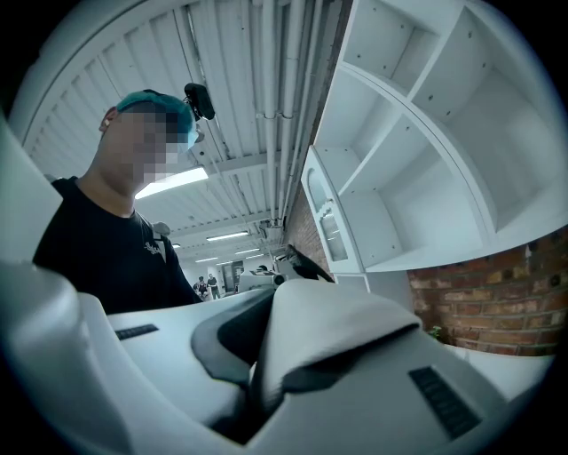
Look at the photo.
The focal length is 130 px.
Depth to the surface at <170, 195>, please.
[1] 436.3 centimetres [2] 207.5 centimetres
2
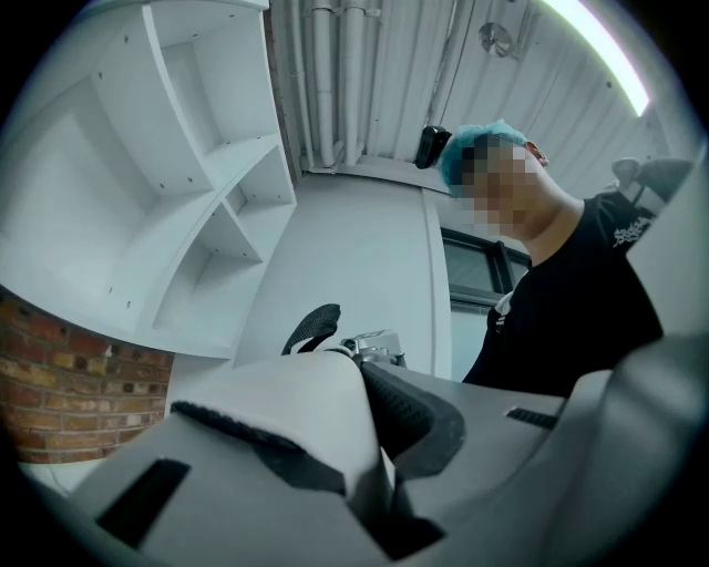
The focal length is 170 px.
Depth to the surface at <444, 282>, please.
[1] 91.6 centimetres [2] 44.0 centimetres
1
